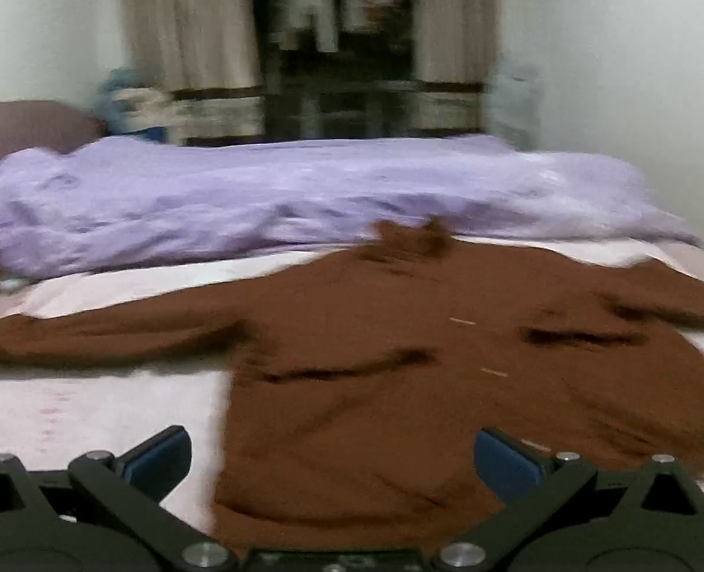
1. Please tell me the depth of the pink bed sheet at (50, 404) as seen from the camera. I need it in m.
0.452
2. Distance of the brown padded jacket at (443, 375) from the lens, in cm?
49.7
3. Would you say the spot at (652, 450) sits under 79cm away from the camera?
yes
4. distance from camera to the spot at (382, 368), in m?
0.521
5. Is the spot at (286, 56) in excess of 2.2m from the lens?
yes
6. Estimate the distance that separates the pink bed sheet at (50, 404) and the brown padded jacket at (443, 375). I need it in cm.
49.2
